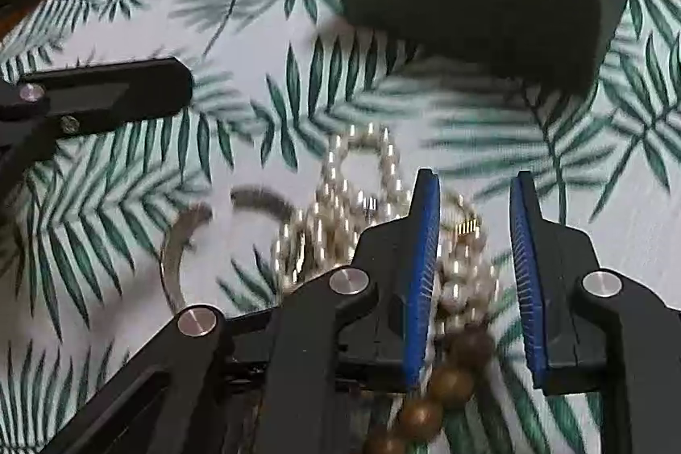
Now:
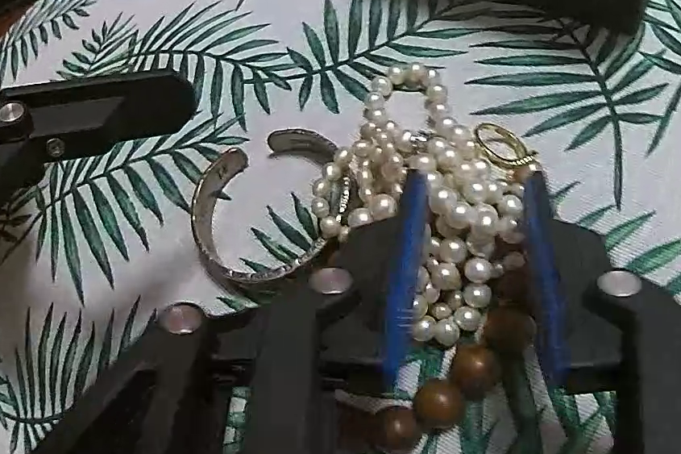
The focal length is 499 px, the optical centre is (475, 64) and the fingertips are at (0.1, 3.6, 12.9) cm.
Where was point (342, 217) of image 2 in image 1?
[298, 277]
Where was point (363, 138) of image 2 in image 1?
[319, 198]
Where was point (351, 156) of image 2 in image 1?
[308, 215]
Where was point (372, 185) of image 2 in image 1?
[326, 247]
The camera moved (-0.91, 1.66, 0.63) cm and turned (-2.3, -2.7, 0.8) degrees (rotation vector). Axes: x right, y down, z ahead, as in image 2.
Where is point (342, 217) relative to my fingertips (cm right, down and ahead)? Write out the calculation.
Same point in image 1: (298, 277)
Lens distortion: too large to triangulate
Estimated depth ≈ 14.3 cm
Right of the camera ≈ -4.0 cm
Down from the camera ≈ 4.6 cm
Offset = (right, down, depth) - fingertips = (-4.0, 4.6, 14.3) - (0.1, 3.6, 12.9) = (-4.1, 1.0, 1.4) cm
Between the fingers? maybe
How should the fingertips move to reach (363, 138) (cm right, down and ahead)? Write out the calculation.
Same point in image 1: (319, 198)
Lens distortion: too large to triangulate
Estimated depth ≈ 16.6 cm
Right of the camera = (x - centre x) × depth / focal length = (363 - 475) × 16.6 / 499 = -3.7 cm
Down from the camera = (y - centre y) × depth / focal length = (138 - 64) × 16.6 / 499 = 2.5 cm
Offset = (right, down, depth) - fingertips = (-3.7, 2.5, 16.6) - (0.1, 3.6, 12.9) = (-3.8, -1.1, 3.7) cm
Between the fingers? no
